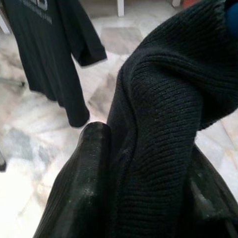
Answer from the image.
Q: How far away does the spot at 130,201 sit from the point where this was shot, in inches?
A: 2.2 inches
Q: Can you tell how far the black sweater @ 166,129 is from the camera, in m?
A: 0.056 meters
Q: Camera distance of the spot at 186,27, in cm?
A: 6.1 centimeters
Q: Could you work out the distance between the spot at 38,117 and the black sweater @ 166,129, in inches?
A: 36.9 inches
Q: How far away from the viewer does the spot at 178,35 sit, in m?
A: 0.064 meters
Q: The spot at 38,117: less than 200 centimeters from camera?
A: yes
